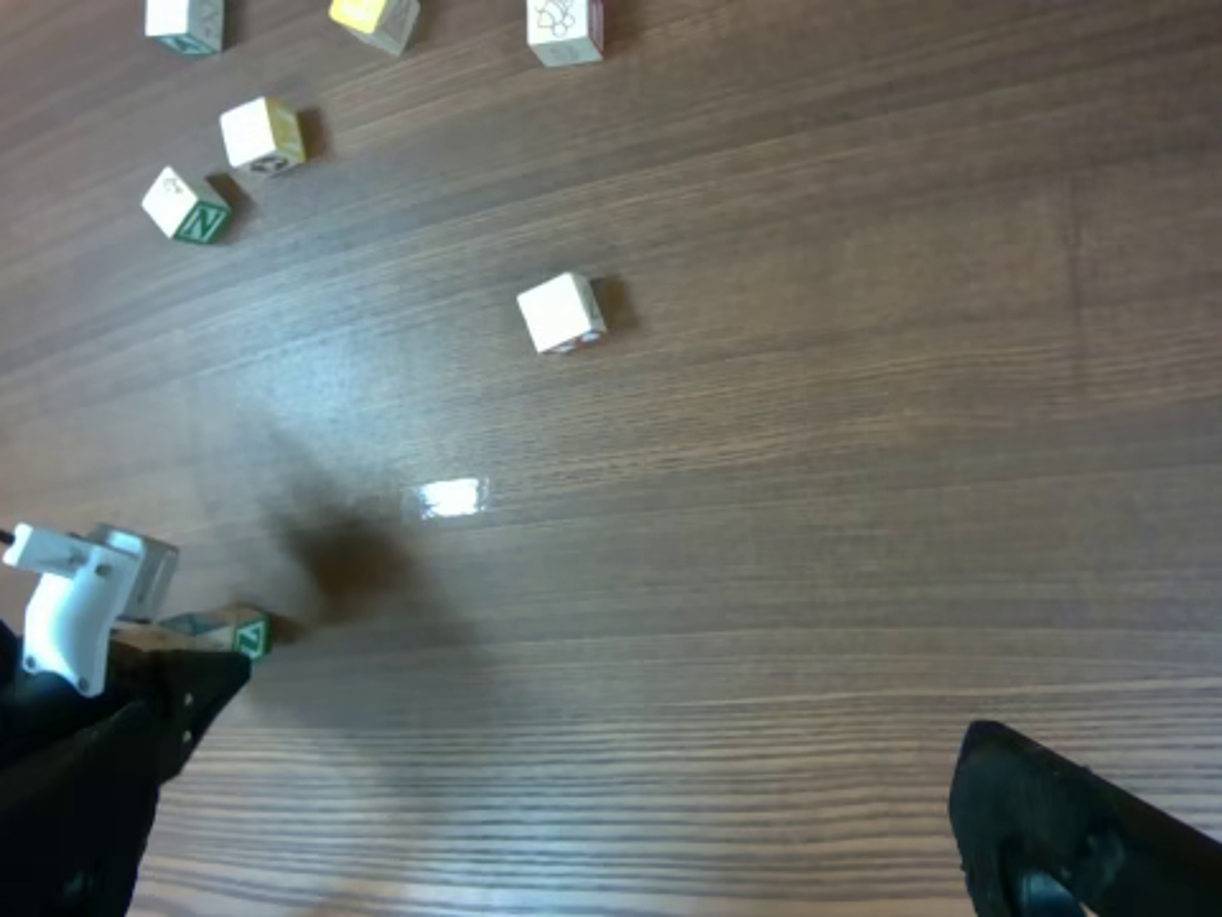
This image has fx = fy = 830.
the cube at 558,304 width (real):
3.5 centimetres
